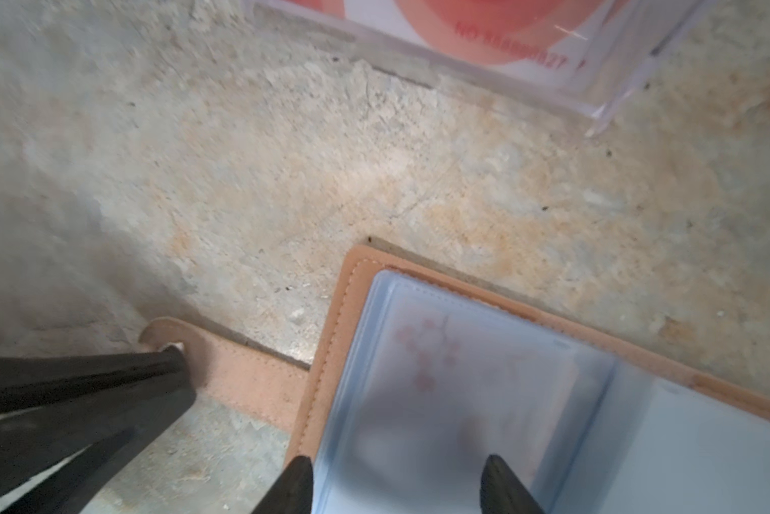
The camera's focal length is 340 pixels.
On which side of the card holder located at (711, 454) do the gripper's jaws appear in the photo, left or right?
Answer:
left
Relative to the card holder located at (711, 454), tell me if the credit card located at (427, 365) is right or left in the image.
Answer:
left
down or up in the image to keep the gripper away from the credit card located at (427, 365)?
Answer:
down
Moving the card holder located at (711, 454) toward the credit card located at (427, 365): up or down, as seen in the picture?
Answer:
up
